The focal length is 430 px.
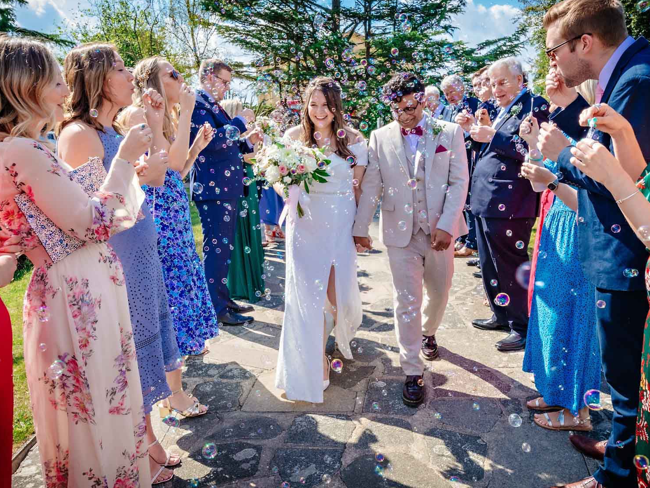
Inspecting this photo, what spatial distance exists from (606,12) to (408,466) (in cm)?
285

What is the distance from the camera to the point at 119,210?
222cm

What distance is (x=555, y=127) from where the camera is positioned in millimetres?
2233

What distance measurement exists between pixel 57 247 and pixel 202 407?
1.93 metres

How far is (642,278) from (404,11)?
55.4ft

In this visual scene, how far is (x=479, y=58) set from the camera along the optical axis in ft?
56.0

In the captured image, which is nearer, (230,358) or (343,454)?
(343,454)

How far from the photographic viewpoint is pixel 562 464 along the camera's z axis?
275cm

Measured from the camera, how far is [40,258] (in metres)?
2.11

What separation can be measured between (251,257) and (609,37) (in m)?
4.60

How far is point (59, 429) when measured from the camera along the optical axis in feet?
7.29

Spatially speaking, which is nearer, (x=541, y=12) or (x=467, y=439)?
(x=467, y=439)

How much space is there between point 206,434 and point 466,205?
206 inches

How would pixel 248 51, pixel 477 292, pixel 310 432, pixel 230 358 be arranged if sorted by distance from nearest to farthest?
pixel 310 432, pixel 230 358, pixel 477 292, pixel 248 51

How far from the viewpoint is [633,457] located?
2.22 meters

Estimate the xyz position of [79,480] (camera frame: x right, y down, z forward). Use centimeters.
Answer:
(-122, 117, 220)

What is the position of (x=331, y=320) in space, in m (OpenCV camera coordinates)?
(0.06, 0.67, 3.85)

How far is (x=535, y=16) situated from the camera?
17.9m

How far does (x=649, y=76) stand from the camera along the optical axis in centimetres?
199

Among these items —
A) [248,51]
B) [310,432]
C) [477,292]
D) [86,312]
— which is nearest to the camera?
[86,312]

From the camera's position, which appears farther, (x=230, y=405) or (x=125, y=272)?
(x=230, y=405)

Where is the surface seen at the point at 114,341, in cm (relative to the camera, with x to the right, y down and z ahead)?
(-107, 50, 226)

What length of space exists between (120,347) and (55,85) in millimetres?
1319
